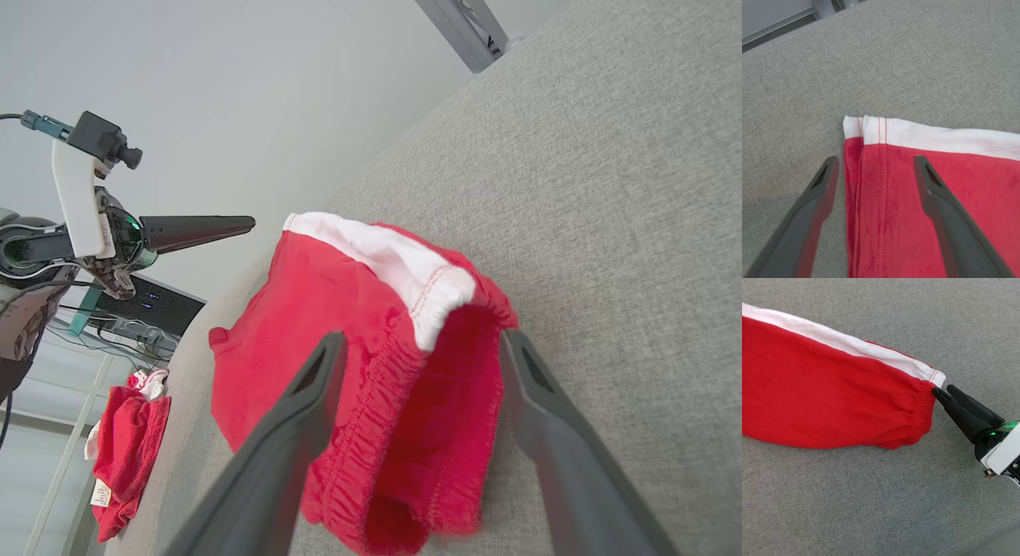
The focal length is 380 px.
Input: Let me know the depth of point [372, 153]. Use centimetres. No need to be exact.
Output: about 69 cm
Input: Let me know the depth of point [590, 412]. Use centimetres. No need to be exact.
Output: about 11 cm
Input: Let me know the depth of point [738, 424]. Use centimetres. No need to be exact.
Output: about 8 cm
Input: Let me know the depth of point [169, 474]. Use centimetres. No need to be exact.
Output: about 38 cm
